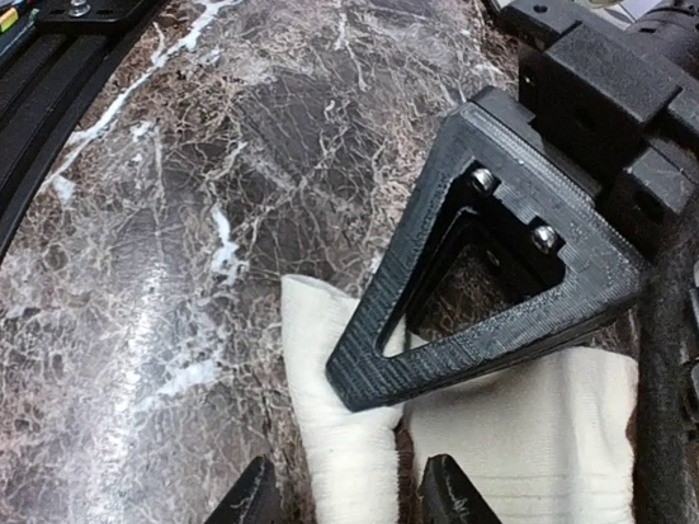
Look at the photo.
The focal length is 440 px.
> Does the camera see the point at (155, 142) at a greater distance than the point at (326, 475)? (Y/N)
Y
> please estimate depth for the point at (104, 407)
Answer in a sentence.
The estimated depth of the point at (104, 407) from the camera is 110 millimetres.
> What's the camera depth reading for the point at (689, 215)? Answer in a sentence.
From the viewpoint of this photo, the point at (689, 215) is 62 millimetres away.
